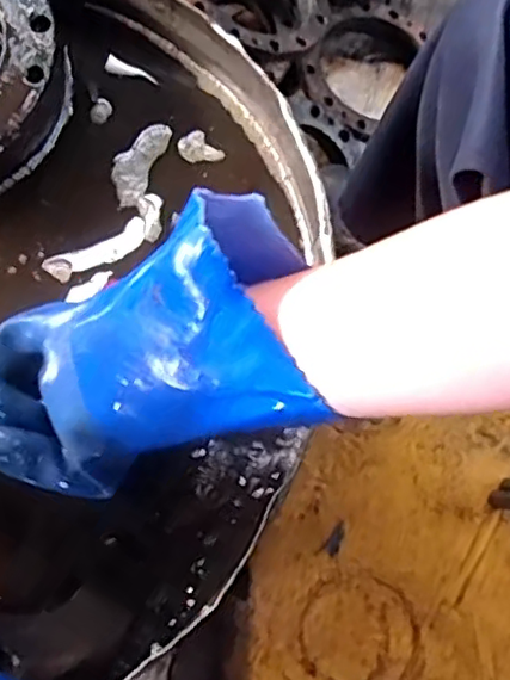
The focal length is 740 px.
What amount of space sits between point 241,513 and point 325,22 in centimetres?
62.8

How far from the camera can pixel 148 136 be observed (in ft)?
1.764

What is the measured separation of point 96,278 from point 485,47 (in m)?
0.285

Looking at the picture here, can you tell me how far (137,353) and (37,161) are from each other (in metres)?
0.264

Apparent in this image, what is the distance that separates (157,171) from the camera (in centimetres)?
53.7

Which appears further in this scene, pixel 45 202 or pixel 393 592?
pixel 393 592

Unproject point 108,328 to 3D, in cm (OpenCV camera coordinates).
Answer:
(-7.0, -0.6, 34.6)

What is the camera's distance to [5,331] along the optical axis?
1.330 feet

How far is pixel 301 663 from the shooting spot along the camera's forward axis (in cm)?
76.2

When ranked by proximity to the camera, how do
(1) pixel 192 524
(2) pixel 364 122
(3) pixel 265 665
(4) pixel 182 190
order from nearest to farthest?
(1) pixel 192 524
(4) pixel 182 190
(3) pixel 265 665
(2) pixel 364 122

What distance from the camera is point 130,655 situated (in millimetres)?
440

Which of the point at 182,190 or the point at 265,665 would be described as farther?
the point at 265,665

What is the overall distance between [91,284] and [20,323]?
117mm

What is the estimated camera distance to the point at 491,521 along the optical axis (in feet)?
2.664

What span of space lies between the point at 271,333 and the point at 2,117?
0.280 m

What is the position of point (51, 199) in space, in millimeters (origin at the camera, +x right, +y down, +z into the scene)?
(-151, -104, 534)

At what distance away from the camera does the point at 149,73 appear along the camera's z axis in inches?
22.28

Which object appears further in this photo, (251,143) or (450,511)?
(450,511)

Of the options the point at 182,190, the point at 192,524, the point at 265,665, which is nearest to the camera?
the point at 192,524

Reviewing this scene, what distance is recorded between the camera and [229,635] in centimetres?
76.1

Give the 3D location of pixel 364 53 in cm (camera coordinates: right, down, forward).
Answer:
(14.6, -38.4, 98.1)

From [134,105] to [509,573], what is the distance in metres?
0.596

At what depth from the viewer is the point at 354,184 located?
64.7 cm
